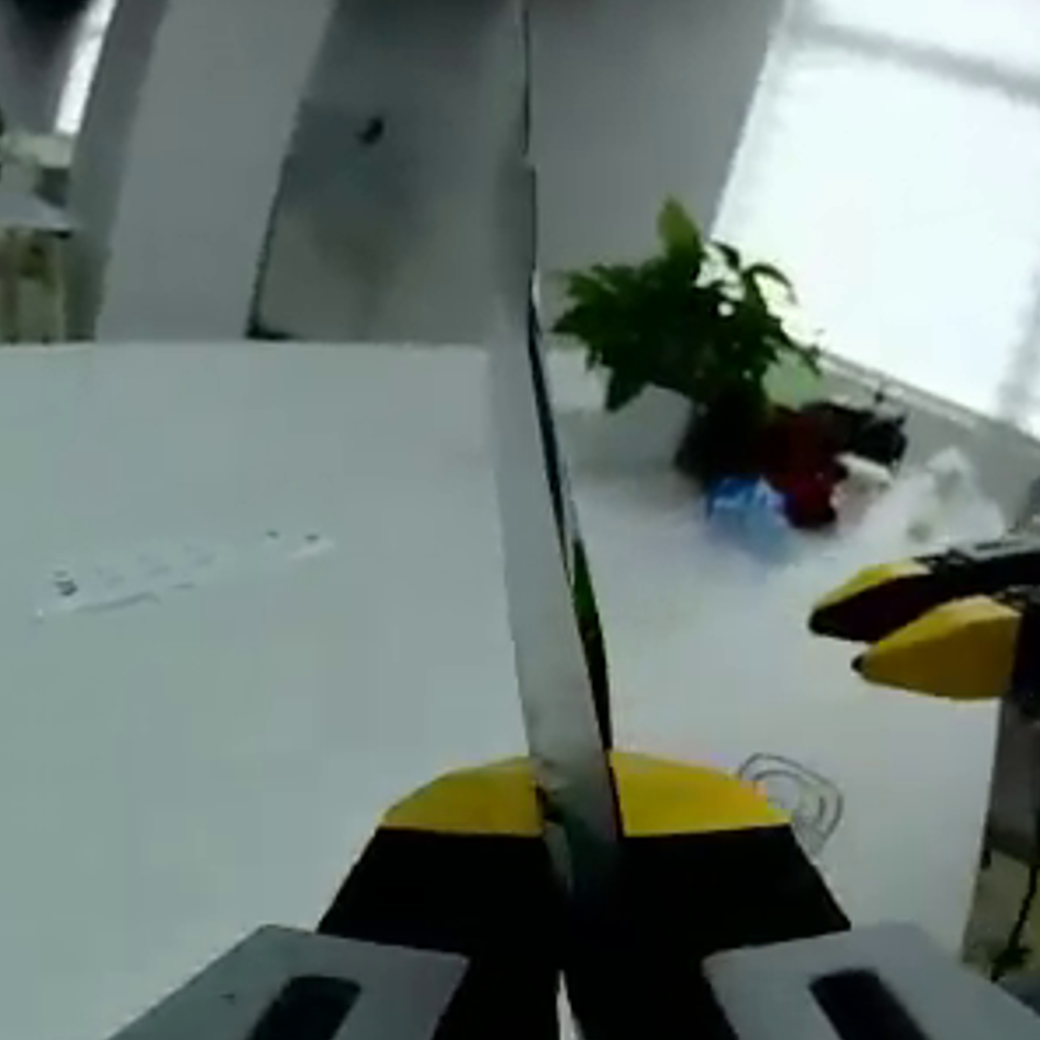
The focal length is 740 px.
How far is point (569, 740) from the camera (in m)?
0.09
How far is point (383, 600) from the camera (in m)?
0.56
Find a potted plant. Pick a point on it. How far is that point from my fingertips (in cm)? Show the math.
Where the fingertips would meet: pixel (545, 725), depth ≈ 12.4 cm
Potted plant: pixel (684, 320), depth ≈ 104.6 cm
Ahead = object depth − fingertip depth = 104.6 − 12.4 = 92.2 cm
Right of the fingertips ≈ 18.0 cm
Down from the fingertips ≈ -22.0 cm
Total distance = √(ahead² + right² + down²) = √(92.2² + 18.0² + (-22.0)²) = 96.5 cm
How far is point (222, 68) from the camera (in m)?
2.19
